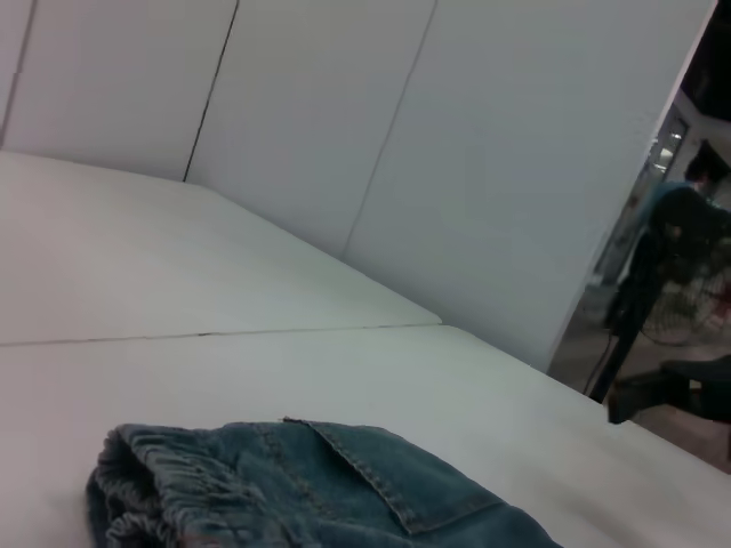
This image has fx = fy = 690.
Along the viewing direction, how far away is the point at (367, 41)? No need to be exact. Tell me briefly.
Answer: It's 1121 millimeters away.
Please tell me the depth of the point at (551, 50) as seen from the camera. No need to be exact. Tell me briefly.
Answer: Close to 973 millimeters.
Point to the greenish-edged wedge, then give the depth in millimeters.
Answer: No greenish-edged wedge in view, so I can't say.
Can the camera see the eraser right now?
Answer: no
